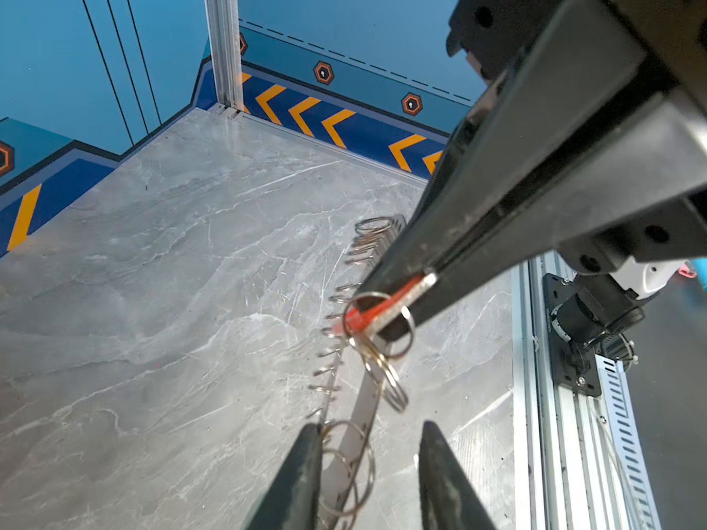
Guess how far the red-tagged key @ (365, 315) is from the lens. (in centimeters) 8.2 cm
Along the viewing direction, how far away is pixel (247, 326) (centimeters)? 47.5 cm
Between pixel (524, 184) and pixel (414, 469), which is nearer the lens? Pixel (524, 184)
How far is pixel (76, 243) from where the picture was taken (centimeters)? 50.4 cm
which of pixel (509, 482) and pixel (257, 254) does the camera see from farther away Pixel (257, 254)
